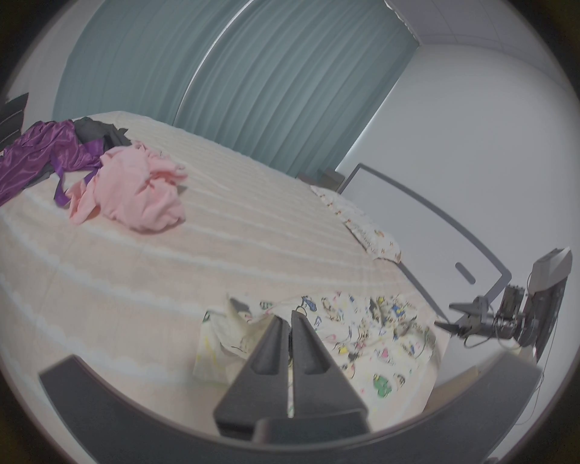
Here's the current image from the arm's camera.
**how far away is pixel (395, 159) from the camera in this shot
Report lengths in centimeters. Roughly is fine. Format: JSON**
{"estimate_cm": 107}

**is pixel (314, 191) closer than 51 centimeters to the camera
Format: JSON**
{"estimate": false}

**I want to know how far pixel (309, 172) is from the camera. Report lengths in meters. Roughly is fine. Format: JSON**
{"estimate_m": 1.69}

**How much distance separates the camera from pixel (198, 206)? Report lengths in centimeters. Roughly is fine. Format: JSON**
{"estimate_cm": 31}

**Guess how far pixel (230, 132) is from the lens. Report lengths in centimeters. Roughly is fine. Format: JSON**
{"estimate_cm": 117}

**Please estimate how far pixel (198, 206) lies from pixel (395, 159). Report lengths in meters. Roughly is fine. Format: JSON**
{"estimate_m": 1.43}

